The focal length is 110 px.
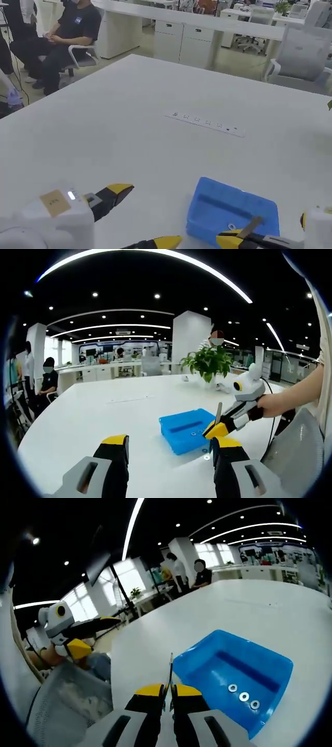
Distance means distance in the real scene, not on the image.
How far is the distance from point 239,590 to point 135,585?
4.128 metres

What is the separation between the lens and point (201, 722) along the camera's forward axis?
0.044m

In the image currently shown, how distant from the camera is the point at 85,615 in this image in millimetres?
3409

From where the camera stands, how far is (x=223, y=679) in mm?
159

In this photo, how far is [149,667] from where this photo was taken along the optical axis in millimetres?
269

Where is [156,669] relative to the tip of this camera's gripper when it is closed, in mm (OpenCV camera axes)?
(-29, 31, 126)

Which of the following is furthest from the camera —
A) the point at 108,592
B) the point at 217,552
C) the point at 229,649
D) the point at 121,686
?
the point at 217,552

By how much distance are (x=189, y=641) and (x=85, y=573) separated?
14.798 ft

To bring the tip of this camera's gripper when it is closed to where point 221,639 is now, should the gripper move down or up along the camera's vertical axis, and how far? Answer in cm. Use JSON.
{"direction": "up", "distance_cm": 4.5}

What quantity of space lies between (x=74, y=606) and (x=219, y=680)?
4.928 meters

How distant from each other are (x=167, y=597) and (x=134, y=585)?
2305 millimetres

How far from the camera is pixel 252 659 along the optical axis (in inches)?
5.49

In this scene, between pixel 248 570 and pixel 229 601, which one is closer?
pixel 229 601

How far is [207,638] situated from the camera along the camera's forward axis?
0.200 metres

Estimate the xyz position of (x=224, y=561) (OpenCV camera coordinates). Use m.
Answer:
(3.273, -3.992, 4.684)

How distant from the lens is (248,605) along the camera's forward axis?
342 mm

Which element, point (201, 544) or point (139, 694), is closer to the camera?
point (139, 694)

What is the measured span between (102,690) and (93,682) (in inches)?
1.14

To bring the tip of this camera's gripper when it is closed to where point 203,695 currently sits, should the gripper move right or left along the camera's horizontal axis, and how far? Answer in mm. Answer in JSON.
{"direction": "right", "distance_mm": 55}

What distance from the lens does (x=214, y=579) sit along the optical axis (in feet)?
8.280

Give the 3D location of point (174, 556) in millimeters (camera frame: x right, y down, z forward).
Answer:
(148, -1667, 2057)

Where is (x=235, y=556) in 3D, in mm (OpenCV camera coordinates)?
(4118, -4506, 4562)

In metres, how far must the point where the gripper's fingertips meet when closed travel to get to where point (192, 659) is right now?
0.082

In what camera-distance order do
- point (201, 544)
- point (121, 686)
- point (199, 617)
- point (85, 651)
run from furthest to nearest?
1. point (201, 544)
2. point (199, 617)
3. point (121, 686)
4. point (85, 651)

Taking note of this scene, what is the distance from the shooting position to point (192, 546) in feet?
10.214

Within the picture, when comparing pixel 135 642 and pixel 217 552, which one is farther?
pixel 217 552

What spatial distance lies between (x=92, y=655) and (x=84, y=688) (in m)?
0.813
